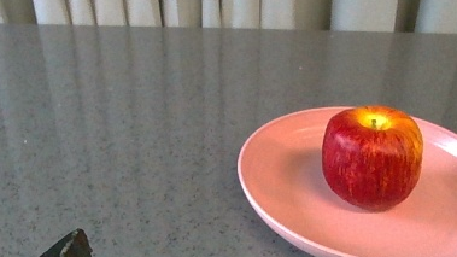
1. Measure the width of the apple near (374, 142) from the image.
Just about 65 mm.
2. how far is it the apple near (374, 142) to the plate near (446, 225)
~84 mm
